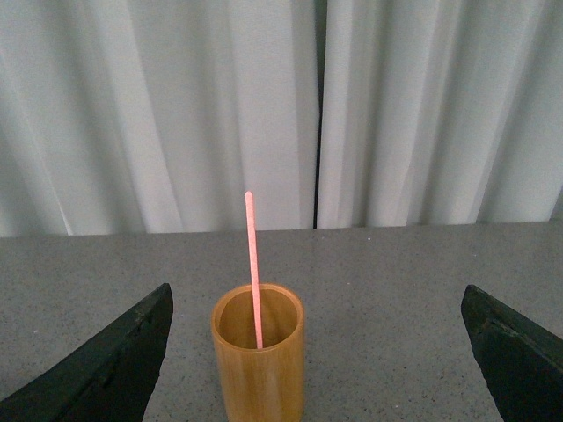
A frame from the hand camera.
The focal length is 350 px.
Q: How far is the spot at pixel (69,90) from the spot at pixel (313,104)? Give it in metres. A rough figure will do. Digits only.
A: 0.38
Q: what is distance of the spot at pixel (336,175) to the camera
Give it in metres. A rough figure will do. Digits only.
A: 0.61
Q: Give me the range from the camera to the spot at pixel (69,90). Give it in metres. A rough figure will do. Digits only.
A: 0.54
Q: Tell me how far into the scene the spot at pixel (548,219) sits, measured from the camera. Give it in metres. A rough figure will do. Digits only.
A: 0.68
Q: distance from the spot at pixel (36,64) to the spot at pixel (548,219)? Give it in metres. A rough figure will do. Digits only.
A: 0.92
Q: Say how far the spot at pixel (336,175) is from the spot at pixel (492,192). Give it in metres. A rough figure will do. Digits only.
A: 0.33
